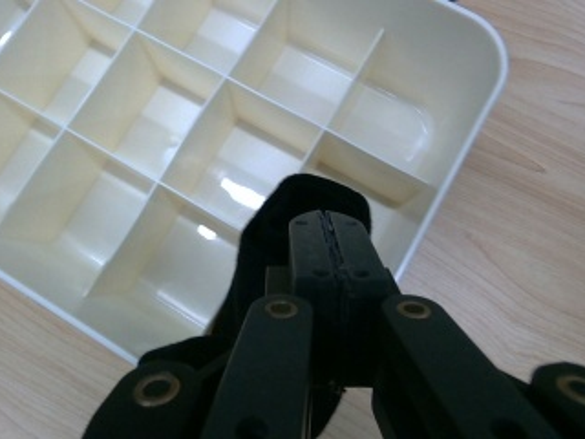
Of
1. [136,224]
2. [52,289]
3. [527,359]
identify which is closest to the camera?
[52,289]

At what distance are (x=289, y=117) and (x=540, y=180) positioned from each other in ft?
0.51

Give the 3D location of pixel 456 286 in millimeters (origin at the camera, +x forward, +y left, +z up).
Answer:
(227, -93, -38)

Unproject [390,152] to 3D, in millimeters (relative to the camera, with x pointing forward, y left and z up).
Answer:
(240, -59, 40)

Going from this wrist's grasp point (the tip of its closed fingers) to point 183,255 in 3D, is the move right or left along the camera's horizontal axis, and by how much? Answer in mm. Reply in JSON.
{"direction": "left", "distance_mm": 71}

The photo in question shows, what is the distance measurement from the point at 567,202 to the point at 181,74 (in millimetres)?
238

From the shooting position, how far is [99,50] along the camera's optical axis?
25.7cm

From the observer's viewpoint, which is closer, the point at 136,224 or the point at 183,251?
the point at 136,224

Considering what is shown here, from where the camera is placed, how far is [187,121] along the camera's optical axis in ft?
0.81

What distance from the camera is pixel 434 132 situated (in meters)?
0.24

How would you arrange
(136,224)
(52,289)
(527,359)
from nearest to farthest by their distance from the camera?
(52,289) < (136,224) < (527,359)

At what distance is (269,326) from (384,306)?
22mm

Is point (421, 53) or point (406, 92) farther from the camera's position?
point (406, 92)

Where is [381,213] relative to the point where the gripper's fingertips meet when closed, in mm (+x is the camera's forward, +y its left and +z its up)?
(121, -44, 10)

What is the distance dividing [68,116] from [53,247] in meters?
0.09

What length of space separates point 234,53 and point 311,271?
21.2 centimetres

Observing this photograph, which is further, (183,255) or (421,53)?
(183,255)

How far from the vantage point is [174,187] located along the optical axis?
211 mm

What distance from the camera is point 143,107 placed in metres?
0.25

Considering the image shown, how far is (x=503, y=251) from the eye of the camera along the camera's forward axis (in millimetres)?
230

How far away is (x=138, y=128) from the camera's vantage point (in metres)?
0.25

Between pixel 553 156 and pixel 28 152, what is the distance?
0.32 meters

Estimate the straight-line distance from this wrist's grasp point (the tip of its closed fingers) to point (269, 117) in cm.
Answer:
12.5

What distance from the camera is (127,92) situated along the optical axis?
0.23 metres

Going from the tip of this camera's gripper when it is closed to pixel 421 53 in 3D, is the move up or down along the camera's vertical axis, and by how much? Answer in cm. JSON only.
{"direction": "up", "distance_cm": 9.2}

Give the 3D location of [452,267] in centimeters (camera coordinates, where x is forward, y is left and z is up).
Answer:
(22.9, -9.2, -2.8)

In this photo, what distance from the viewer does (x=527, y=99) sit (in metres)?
0.25
